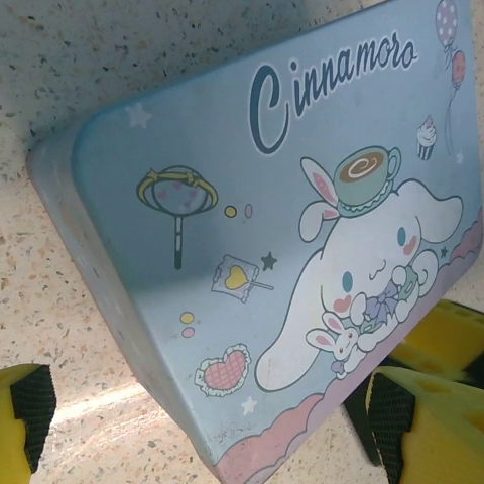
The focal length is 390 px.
Prompt: Tell me how the hand must move, in its own frame, to be at the pale blue cartoon-printed tin box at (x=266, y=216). Use centimetres. Round it. Number only. Use signs: + is left and down and forward.
Response: -2, -3, 4

